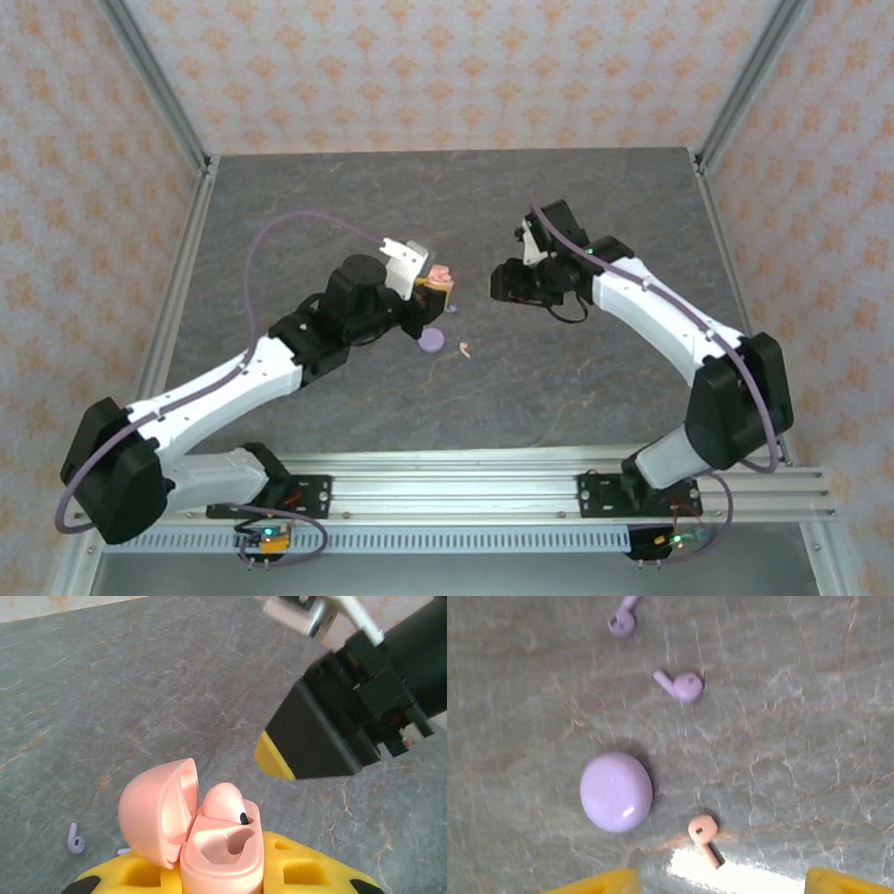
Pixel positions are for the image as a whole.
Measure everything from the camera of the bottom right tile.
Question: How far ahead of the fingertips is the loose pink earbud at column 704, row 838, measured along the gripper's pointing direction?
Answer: I'd say 11.8 cm.

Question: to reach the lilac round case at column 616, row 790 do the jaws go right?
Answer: Nope

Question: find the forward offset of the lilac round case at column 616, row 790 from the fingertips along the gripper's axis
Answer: About 14.0 cm.

